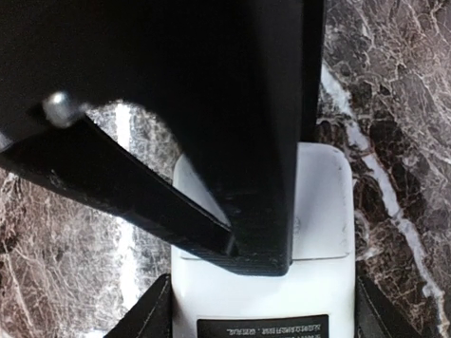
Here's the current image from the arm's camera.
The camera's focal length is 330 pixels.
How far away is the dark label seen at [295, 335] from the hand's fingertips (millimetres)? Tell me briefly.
My estimate: 19 millimetres.
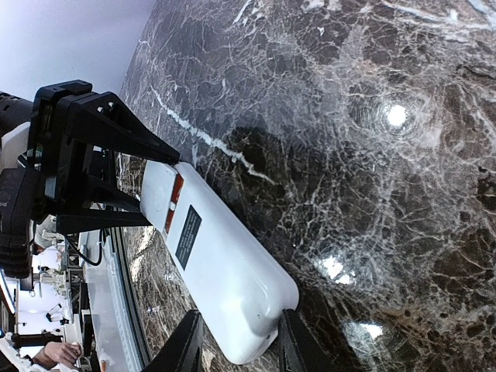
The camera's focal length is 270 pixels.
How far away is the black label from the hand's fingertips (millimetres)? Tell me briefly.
My estimate: 67 millimetres.
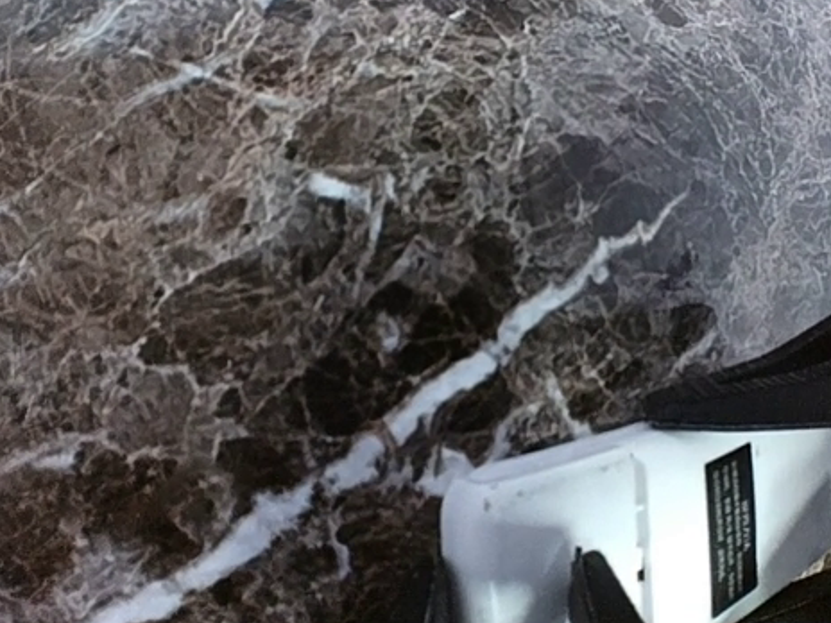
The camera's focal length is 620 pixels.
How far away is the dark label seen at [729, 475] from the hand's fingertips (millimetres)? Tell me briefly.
My estimate: 54 millimetres.
